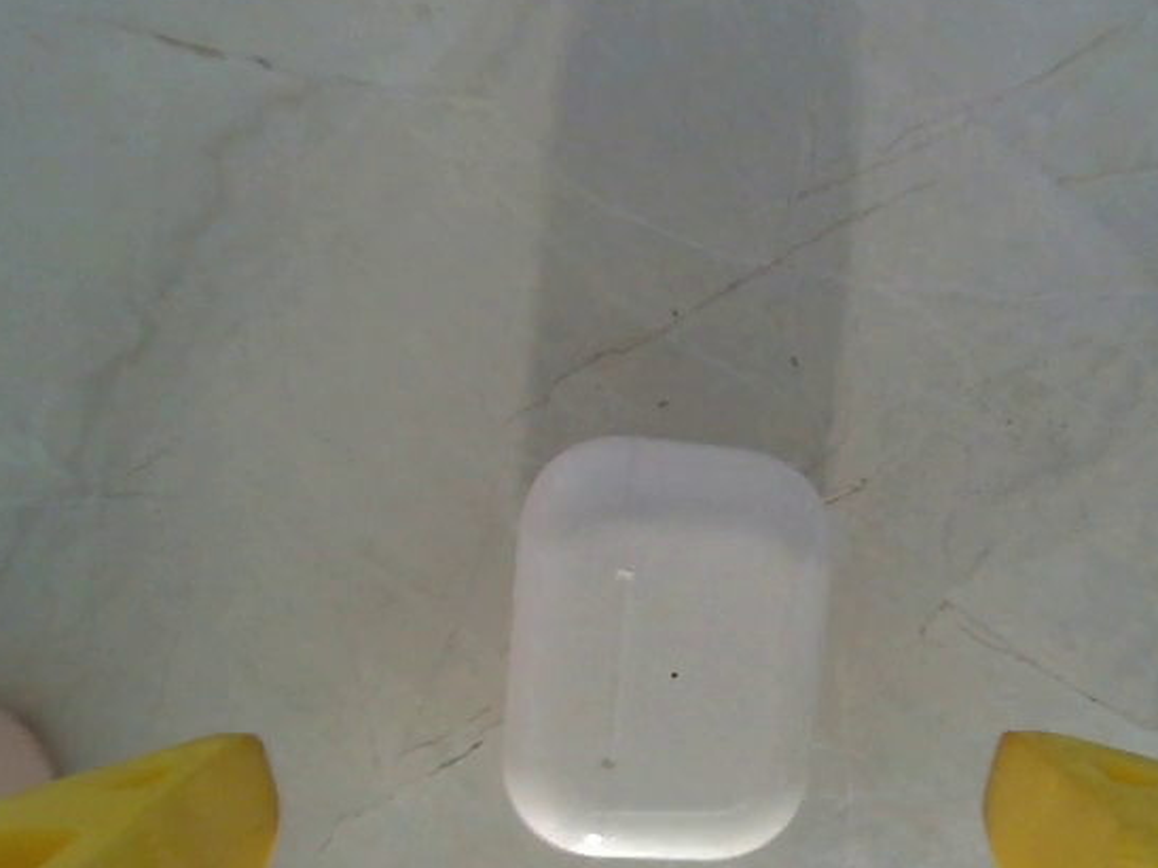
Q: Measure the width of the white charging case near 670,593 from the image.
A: Something like 0.043 m.
